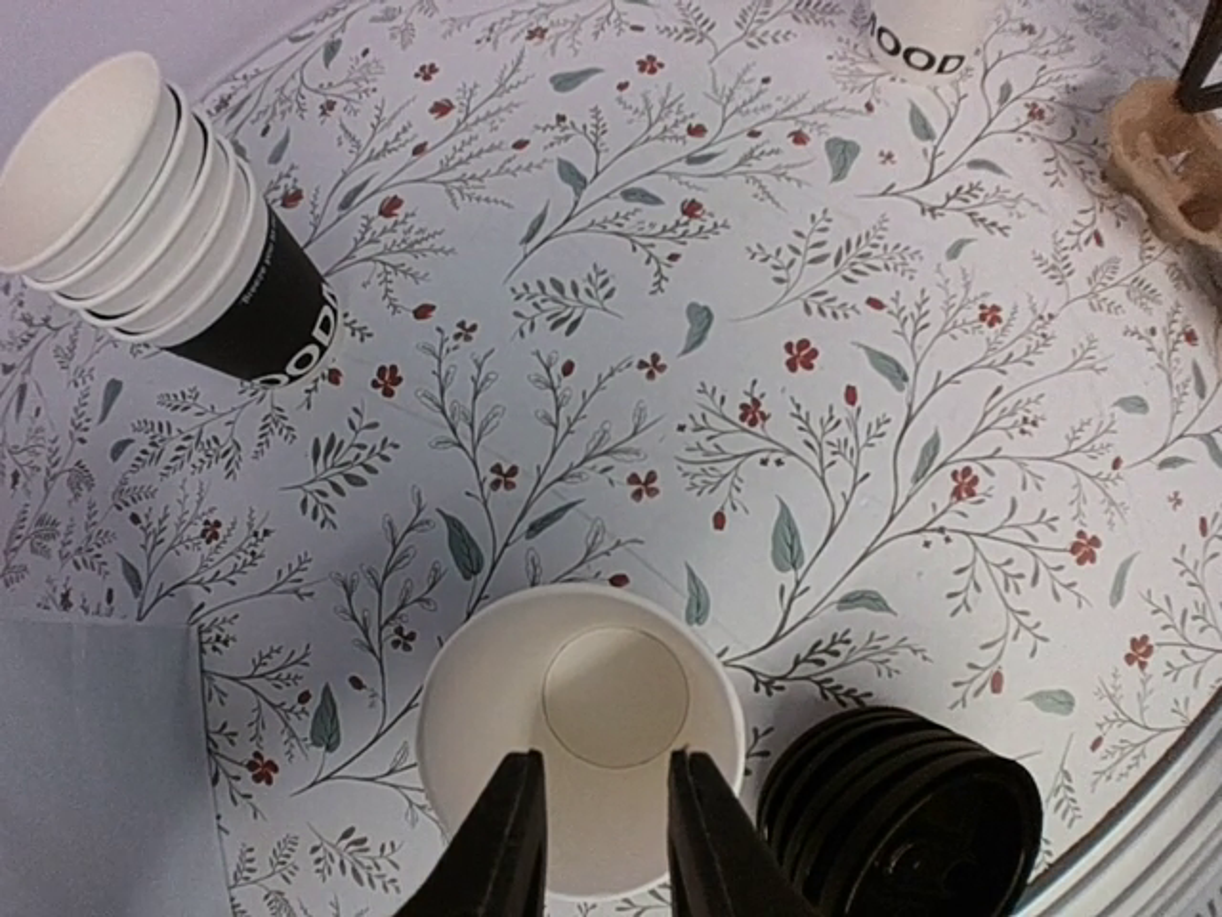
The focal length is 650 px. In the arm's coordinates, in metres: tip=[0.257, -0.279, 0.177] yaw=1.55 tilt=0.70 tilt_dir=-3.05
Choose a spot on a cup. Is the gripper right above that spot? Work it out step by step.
Cup: at (587, 677)
Where the gripper would land: (646, 679)
Gap right in the picture ≈ -0.024 m
Gap up in the picture ≈ 0.001 m
Picture right, in the arm's axes = (cos(yaw), sin(yaw)) = (cos(1.55), sin(1.55)) = (0.021, 1.000)
Picture up, in the arm's axes = (-sin(yaw), cos(yaw)) = (-1.000, 0.021)
Move = gap right × picture right + gap up × picture up = -0.024 × (0.021, 1.000) + 0.001 × (-1.000, 0.021) = (-0.002, -0.024) m
New position = tip + move = (0.257, -0.279) + (-0.002, -0.024) = (0.255, -0.303) m
Length of the move = √((-0.002)² + (-0.024)²) = 0.024 m
Lined up (within 0.02 m)? 0.024 ≥ 0.02, so no
